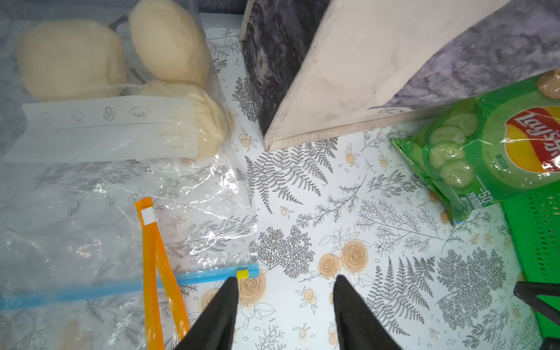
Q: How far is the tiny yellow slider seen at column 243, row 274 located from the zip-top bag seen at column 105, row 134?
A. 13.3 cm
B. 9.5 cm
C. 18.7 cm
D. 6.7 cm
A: C
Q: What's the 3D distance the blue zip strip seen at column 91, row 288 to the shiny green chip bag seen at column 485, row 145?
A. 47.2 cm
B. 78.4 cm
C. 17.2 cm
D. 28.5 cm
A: A
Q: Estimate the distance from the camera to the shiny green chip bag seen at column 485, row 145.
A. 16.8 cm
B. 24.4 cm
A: B
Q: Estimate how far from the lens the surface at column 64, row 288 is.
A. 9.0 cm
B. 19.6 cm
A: B
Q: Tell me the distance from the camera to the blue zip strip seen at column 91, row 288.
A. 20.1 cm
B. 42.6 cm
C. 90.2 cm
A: A
